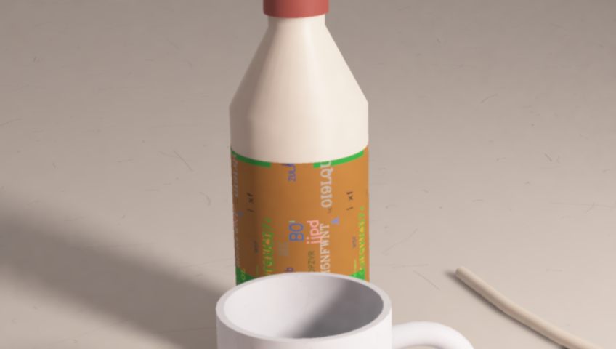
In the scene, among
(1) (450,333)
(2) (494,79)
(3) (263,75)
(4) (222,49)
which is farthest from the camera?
(4) (222,49)

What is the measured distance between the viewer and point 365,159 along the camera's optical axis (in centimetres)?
64.1

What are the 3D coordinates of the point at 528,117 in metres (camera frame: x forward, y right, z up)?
(1.092, 0.174, 0.045)

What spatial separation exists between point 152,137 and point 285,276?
51.1 cm

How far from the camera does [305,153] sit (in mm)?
618

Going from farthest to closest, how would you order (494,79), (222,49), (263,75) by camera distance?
(222,49) → (494,79) → (263,75)

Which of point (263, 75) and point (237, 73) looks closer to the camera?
point (263, 75)

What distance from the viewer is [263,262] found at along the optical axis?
64.0 centimetres

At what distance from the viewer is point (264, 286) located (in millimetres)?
564

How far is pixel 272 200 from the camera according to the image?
0.63m

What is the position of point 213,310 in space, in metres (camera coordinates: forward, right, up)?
(0.743, -0.051, -0.073)

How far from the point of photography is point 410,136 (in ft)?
3.44

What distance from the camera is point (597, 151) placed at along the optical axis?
1002mm

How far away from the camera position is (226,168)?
98.3cm

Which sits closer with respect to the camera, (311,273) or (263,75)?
(311,273)

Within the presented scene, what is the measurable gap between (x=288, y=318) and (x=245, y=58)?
756 millimetres

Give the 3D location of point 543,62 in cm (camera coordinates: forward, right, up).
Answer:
(126.8, 21.6, 10.3)

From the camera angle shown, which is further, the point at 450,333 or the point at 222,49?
the point at 222,49

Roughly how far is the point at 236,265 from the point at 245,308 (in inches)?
4.01

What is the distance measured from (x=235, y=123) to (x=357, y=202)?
67 millimetres

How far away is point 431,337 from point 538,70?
2.398ft

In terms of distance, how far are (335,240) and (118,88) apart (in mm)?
610

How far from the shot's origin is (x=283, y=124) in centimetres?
61.5
